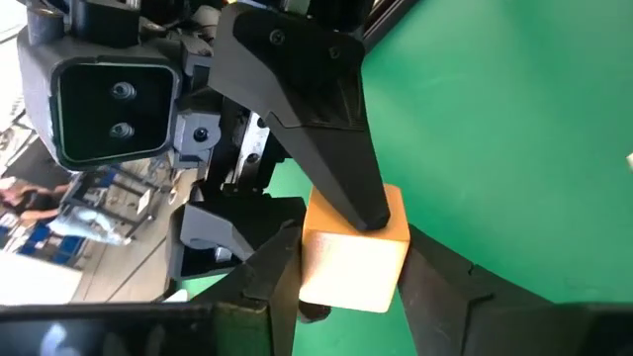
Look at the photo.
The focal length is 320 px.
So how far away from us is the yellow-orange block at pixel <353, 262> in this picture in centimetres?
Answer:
approx. 9.4 centimeters
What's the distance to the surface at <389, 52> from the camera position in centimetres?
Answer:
approx. 44.3 centimeters
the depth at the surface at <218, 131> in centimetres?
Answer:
approx. 14.8 centimeters
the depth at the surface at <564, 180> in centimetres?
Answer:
approx. 21.1 centimeters
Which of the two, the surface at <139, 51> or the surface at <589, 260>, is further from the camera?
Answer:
the surface at <589, 260>
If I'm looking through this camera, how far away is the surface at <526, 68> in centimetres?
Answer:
approx. 27.3 centimeters
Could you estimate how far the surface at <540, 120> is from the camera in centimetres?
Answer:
approx. 24.3 centimeters
